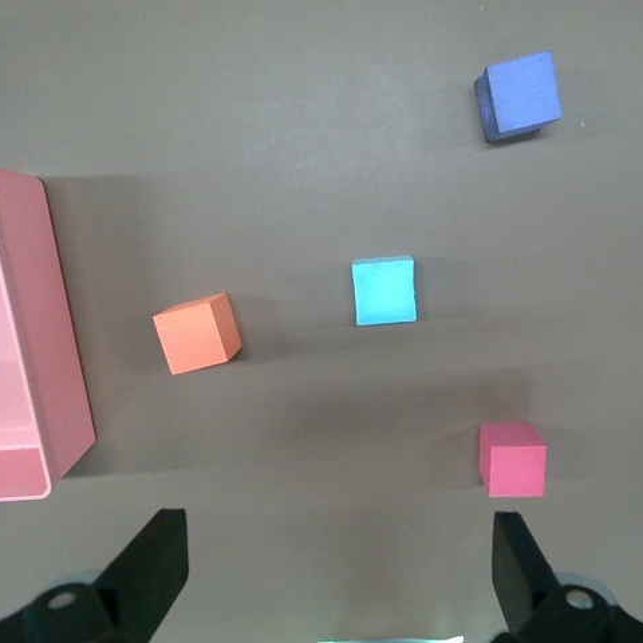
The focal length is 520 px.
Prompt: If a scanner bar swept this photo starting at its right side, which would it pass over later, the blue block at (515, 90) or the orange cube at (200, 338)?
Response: the orange cube

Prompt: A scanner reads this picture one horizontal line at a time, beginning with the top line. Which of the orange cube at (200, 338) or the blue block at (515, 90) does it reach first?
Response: the blue block

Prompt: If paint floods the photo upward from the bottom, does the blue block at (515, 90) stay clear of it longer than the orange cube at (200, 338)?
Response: yes

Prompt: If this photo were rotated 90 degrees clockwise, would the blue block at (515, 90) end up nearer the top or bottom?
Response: bottom

